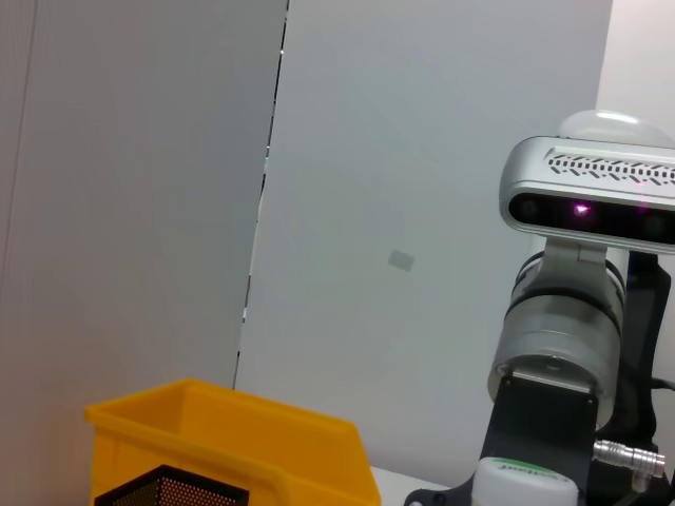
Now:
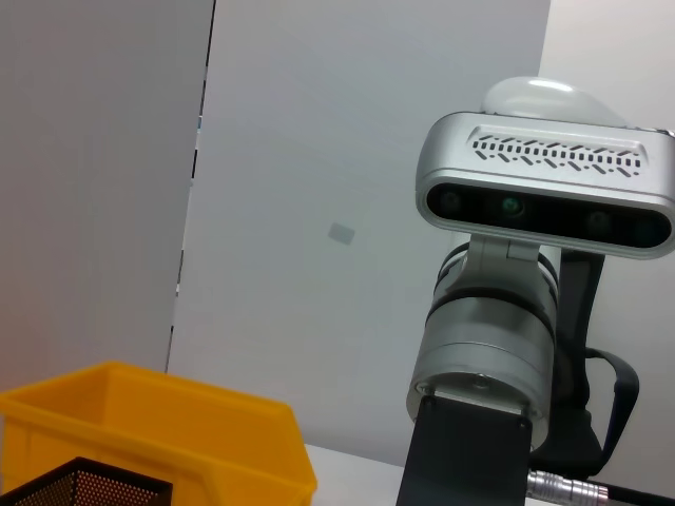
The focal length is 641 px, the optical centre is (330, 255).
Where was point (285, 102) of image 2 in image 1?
[347, 134]
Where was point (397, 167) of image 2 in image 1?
[456, 194]
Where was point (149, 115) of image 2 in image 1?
[222, 149]
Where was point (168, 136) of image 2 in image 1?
[238, 168]
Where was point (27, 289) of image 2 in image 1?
[114, 310]
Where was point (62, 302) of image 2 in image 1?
[143, 322]
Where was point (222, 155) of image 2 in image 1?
[287, 185]
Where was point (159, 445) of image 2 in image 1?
[236, 455]
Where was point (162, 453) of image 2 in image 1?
[239, 463]
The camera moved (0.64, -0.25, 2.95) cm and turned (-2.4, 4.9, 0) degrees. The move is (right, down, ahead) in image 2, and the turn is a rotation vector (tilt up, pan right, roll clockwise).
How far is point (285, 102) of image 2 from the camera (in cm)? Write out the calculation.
Match in image 1: (347, 134)
Lens distortion: small
With the camera's turn undone = (347, 134) rotated by (2.4, -4.9, 0) degrees = (292, 106)
Shift in x = 292 - 285 = 7 px, too small to triangulate
Depth ≈ 78.5 cm
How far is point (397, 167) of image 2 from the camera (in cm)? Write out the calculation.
Match in image 1: (456, 194)
Lens distortion: small
With the camera's turn undone = (456, 194) rotated by (2.4, -4.9, 0) degrees = (400, 168)
Shift in x = 400 - 397 = 3 px, too small to triangulate
Depth ≈ 77.5 cm
